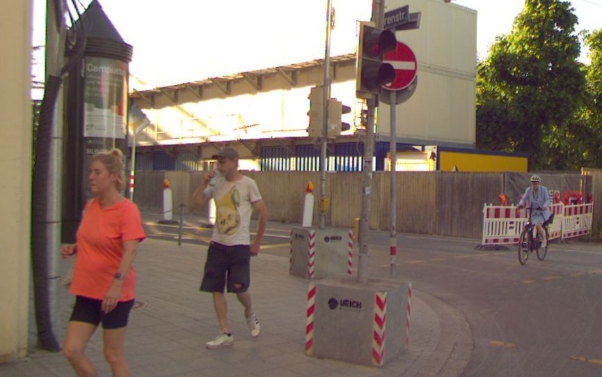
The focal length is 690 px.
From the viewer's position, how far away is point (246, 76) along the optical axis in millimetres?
30494

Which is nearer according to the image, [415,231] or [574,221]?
[574,221]

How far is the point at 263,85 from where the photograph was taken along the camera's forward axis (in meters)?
30.7

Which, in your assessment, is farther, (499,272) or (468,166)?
(468,166)

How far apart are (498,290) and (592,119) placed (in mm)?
29086

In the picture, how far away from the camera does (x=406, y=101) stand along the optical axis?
2606 centimetres

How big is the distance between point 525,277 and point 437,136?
16.8 metres

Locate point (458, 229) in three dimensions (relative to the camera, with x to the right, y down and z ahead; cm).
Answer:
(492, 124, 2102)

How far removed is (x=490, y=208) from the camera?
1652cm

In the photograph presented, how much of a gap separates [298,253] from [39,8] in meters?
6.42

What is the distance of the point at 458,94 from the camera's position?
28.1m

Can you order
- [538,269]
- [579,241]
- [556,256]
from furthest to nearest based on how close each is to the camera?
[579,241]
[556,256]
[538,269]

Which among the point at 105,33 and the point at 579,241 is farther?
the point at 579,241

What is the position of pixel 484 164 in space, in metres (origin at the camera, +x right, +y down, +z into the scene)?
(6.78, -0.83, 24.77)

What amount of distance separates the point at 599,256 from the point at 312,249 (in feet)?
24.4

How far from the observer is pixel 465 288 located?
386 inches

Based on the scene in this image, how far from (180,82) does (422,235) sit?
18.6m

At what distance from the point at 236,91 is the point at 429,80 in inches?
380

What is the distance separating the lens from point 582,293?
930 centimetres

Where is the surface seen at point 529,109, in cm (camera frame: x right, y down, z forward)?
(1001, -331, 2923)

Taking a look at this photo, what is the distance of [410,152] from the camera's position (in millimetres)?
23997

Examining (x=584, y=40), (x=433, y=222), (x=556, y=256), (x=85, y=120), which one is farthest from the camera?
(x=584, y=40)

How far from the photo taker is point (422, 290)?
978 cm
